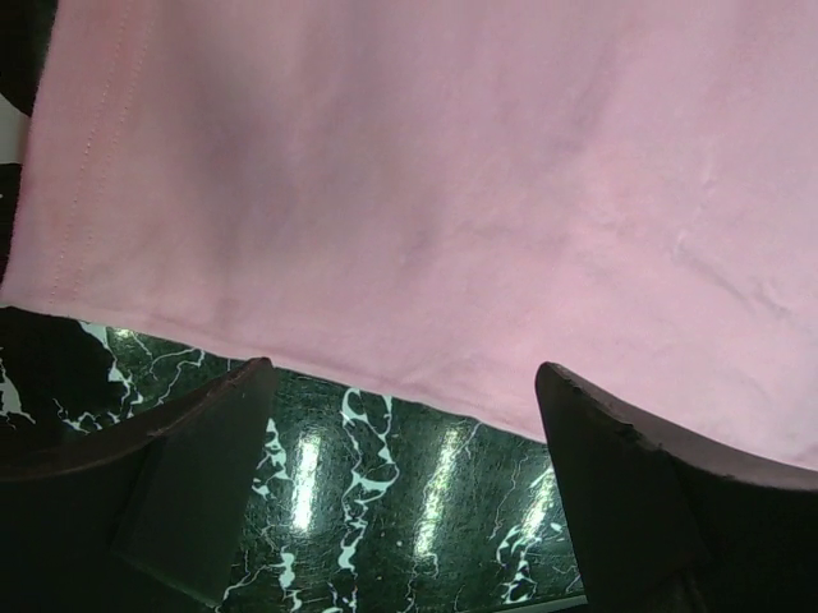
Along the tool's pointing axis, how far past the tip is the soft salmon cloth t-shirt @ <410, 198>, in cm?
That'd be 7.5 cm.
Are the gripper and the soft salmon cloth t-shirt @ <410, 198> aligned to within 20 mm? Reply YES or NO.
YES
